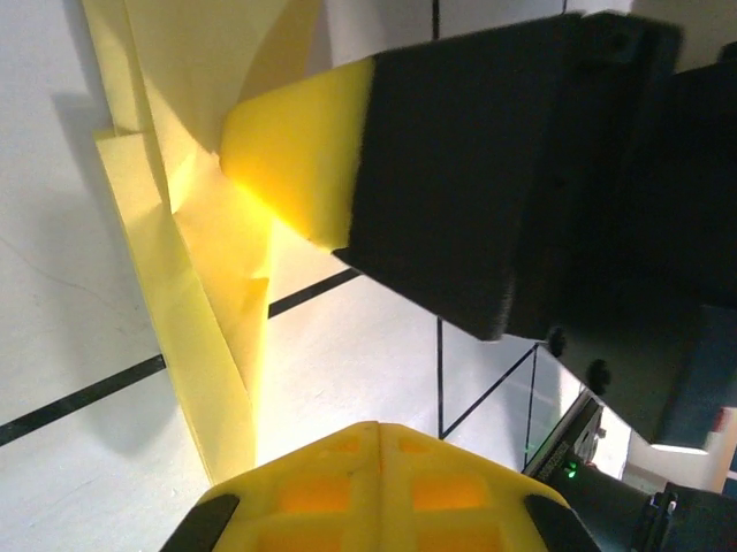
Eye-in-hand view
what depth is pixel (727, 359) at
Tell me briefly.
Pixel (727, 359) sits 6.6 cm from the camera.
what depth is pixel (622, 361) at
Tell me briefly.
Pixel (622, 361) sits 7.8 cm from the camera.
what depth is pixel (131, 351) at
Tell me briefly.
Pixel (131, 351) sits 9.7 cm from the camera.
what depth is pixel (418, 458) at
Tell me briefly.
Pixel (418, 458) sits 7.4 cm from the camera.
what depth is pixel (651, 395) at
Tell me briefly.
Pixel (651, 395) sits 7.1 cm from the camera.
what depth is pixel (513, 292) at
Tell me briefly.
Pixel (513, 292) sits 8.6 cm from the camera.
